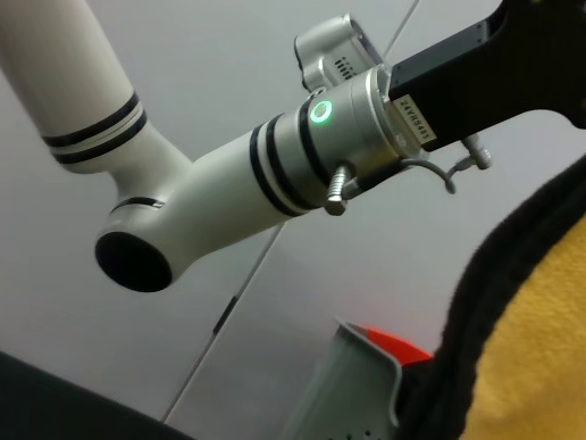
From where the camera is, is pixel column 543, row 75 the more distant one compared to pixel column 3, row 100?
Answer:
nope
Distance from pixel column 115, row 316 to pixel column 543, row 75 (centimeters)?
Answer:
45.3
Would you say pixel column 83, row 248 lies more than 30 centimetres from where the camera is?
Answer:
yep
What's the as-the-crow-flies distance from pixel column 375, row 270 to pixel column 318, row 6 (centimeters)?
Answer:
25.8
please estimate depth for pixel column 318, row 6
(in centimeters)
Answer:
63.6
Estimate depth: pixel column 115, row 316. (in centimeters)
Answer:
63.1
